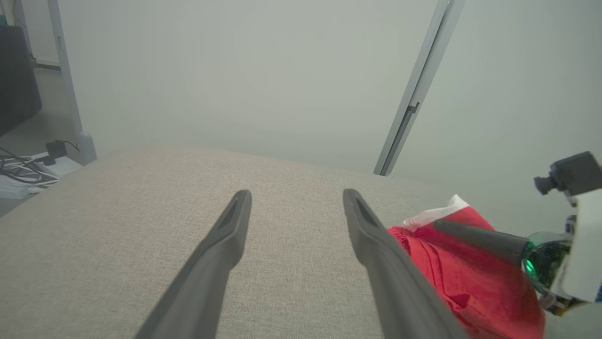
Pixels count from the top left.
1. Is pixel (x=496, y=169) farther from the camera than pixel (x=236, y=51), or is it the other way around? Tell me briefly.
Probably pixel (x=496, y=169).
2. Distance from pixel (x=496, y=169) to pixel (x=538, y=14)? Tell me briefly.
About 483 millimeters.
3. Can you tell how far pixel (x=453, y=156) is from the camera? Answer in a sentence.
Its depth is about 798 millimeters.
4. Could you check if pixel (x=271, y=24) is closer to the camera than 810 millimeters? Answer yes or no.
Yes
5. Compute the depth of pixel (x=538, y=14) in camera coordinates. Tell me briefly.
587 millimeters or so.
6. depth from camera for pixel (x=208, y=96)
Tell me briefly.
About 661 millimeters from the camera.
7. Range to pixel (x=313, y=100)? Answer in a sentence.
Its depth is about 687 millimeters.
